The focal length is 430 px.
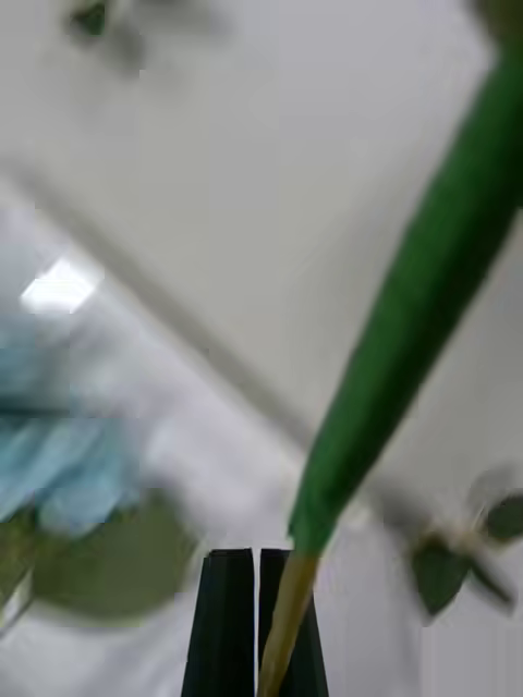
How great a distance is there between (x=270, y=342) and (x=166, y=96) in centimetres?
17.4

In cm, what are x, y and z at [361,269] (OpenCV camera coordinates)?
(6.8, -5.3, 28.4)

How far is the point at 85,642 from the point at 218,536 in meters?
0.12

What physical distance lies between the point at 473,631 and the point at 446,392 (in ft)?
0.57

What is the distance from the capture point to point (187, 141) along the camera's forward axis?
27.6cm

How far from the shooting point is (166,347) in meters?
0.28

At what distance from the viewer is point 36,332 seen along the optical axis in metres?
0.28

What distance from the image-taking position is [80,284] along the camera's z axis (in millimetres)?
281

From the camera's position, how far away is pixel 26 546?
0.27 m

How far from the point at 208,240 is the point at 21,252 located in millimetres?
123

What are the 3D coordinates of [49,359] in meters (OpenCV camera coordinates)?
(-0.139, 0.007, 0.283)

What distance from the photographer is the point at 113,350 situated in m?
0.28

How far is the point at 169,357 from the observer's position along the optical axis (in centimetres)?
28.5

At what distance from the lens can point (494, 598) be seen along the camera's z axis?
0.30m

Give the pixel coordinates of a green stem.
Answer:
(403,337)
